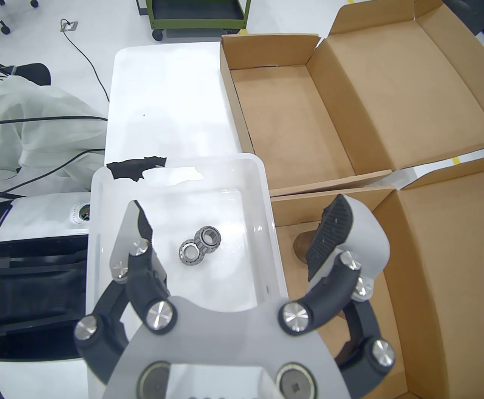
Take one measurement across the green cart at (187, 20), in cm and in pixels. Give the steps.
Actual size ~ 61.2 cm
Edges: (149, 20), (246, 20)
Size in pixels = 246 - 149 = 97 px
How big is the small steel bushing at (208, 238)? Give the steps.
Actual size ~ 3.5 cm
Edges: (197, 246), (219, 232)
Size in pixels = sqrt((219 - 197)**2 + (246 - 232)**2) = 26 px
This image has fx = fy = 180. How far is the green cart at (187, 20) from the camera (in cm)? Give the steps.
Depth = focal length * actual size / size in pixels = 180 * 61.2 / 97 = 113.6 cm
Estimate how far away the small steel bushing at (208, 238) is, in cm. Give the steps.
Depth = focal length * actual size / size in pixels = 180 * 3.5 / 26 = 24.2 cm
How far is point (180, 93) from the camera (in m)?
0.355
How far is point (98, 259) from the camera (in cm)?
17.6
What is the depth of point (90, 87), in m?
1.013
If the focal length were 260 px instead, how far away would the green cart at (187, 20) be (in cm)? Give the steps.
Depth = focal length * actual size / size in pixels = 260 * 61.2 / 97 = 164.0 cm
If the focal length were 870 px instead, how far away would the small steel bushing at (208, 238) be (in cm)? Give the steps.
Depth = focal length * actual size / size in pixels = 870 * 3.5 / 26 = 117.1 cm
